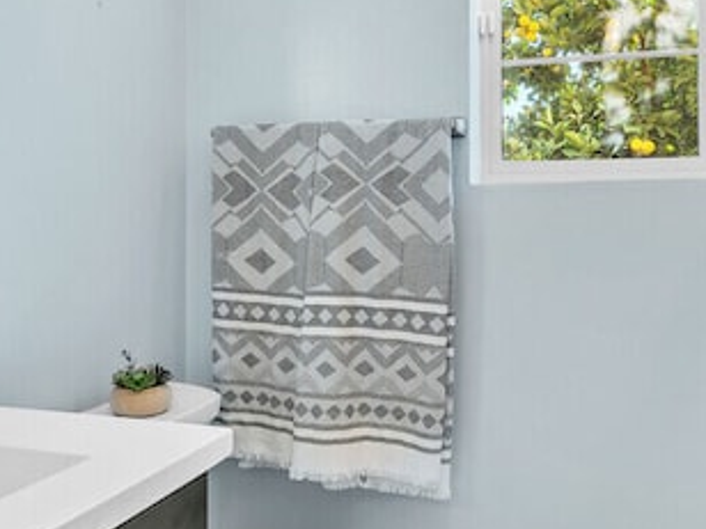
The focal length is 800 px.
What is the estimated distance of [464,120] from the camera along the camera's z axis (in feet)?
5.88

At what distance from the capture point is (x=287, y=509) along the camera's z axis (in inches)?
80.8

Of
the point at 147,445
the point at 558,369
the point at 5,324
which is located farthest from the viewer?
the point at 558,369

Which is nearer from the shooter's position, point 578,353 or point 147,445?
point 147,445

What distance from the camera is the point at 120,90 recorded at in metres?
1.83

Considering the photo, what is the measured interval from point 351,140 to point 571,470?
2.94ft

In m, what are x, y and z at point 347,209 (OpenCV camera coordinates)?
(-0.01, -0.13, 1.84)

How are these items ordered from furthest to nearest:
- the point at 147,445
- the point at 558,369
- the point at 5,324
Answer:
the point at 558,369, the point at 5,324, the point at 147,445

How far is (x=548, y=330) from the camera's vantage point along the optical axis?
5.85 ft

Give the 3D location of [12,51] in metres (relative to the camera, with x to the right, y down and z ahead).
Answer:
(-0.64, -0.40, 1.52)

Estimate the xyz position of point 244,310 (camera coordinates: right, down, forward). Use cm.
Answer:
(-26, 11, 196)

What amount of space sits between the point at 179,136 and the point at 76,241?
47cm

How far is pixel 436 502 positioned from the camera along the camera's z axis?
6.25 ft

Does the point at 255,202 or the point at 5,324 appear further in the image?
the point at 255,202

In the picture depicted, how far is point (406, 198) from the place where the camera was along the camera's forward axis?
179cm

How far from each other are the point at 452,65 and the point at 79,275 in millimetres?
950

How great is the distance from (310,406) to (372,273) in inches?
13.3

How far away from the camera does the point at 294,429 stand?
6.17ft

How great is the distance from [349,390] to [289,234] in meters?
0.39

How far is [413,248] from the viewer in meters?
1.79

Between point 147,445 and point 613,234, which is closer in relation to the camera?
point 147,445

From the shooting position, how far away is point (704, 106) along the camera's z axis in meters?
1.67

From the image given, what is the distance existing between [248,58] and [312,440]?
959mm
